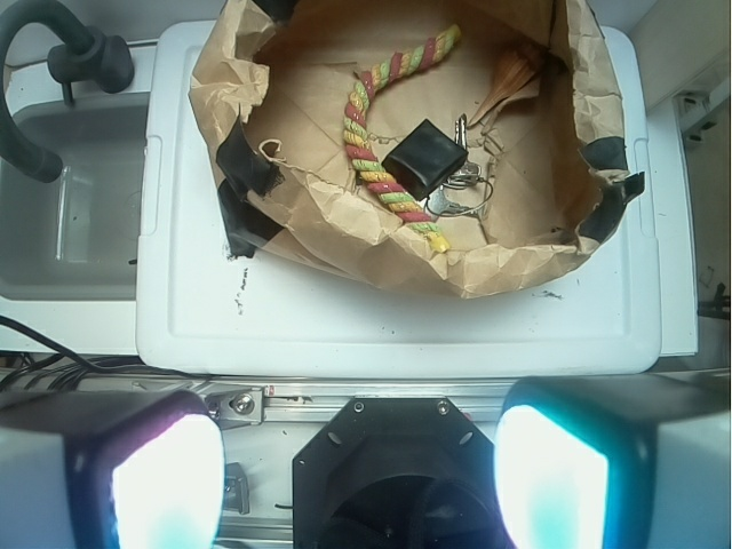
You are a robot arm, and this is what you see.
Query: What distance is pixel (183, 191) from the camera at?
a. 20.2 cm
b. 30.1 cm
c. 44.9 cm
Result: b
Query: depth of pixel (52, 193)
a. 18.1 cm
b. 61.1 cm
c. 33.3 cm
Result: c
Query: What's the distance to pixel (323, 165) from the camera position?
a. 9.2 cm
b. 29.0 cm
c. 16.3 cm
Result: b
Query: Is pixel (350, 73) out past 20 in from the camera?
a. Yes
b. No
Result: b
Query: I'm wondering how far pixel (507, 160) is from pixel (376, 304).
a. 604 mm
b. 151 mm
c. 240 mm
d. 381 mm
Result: b
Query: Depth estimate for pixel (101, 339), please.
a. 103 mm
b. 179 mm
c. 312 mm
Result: c
